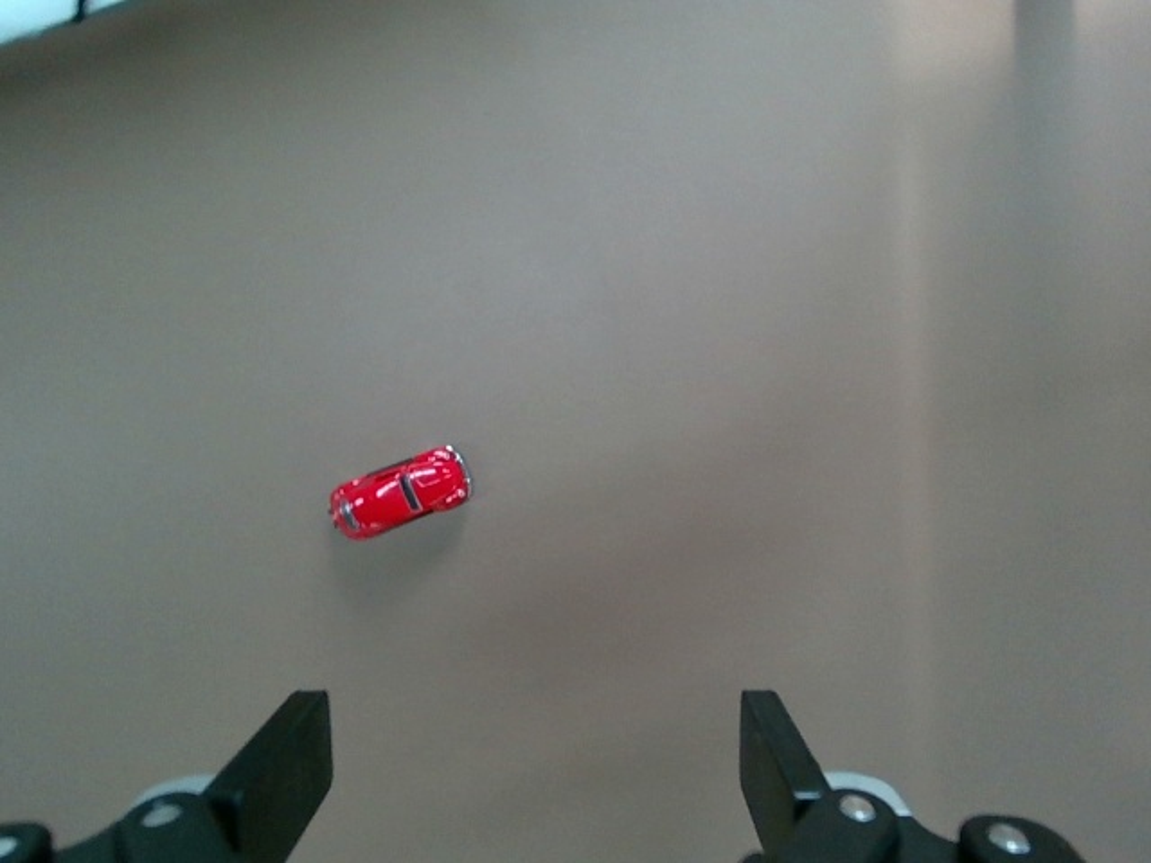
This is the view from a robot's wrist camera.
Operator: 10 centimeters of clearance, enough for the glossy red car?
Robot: yes
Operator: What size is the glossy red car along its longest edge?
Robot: 10.8 centimeters
